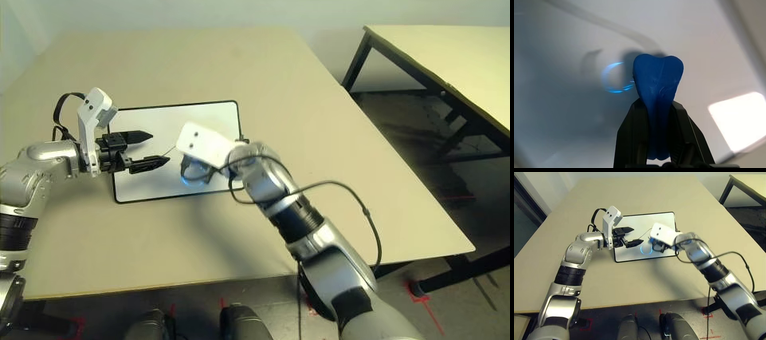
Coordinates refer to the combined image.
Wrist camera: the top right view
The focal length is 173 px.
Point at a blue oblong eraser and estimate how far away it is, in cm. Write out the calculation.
Pixel: (657, 88)
Edge pixels: (651, 159), (658, 57)
Size in pixels = sqrt((658 - 651)**2 + (159 - 57)**2) = 102 px
Actual size ~ 7.2 cm
Depth = focal length * actual size / size in pixels = 173 * 7.2 / 102 = 12.2 cm
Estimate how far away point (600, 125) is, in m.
0.154
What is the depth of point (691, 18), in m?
0.152
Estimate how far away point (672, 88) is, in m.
0.121
